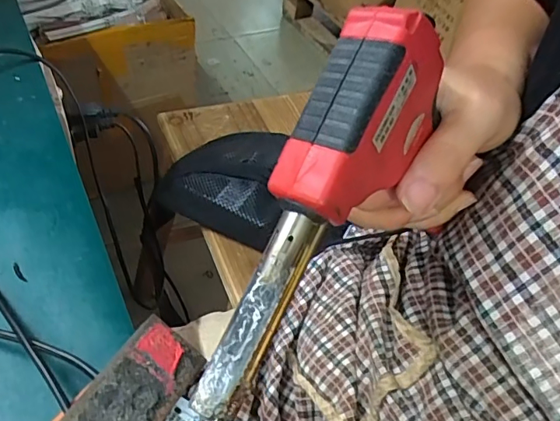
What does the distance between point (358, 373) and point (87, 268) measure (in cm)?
17.8

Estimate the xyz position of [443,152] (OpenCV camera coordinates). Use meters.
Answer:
(0.069, -0.024, 0.217)

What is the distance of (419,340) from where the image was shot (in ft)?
0.944

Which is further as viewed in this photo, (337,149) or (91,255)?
(91,255)

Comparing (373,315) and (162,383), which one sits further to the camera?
(373,315)

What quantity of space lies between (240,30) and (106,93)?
3.738ft

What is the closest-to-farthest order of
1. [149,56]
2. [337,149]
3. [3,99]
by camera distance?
[337,149] → [3,99] → [149,56]

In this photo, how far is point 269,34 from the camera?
202.7 centimetres

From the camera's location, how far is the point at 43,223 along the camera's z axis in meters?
0.288

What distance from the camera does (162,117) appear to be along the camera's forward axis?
0.711 meters

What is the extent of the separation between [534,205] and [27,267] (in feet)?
0.872

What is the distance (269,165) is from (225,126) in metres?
0.199

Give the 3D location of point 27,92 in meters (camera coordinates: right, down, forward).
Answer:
(-0.201, -0.094, 0.368)

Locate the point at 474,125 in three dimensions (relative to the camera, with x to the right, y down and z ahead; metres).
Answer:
(0.083, -0.036, 0.221)

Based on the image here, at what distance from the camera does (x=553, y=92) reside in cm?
23.7

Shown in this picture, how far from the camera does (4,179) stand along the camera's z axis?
30.9 cm

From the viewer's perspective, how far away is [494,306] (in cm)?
24.1

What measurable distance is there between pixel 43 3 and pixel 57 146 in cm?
86.3

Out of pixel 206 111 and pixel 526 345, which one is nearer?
pixel 526 345

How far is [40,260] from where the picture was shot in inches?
10.66

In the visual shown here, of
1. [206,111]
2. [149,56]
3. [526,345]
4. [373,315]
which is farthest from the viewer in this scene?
[149,56]

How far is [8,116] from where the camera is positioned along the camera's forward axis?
0.350 m

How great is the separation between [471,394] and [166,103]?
102.6 centimetres
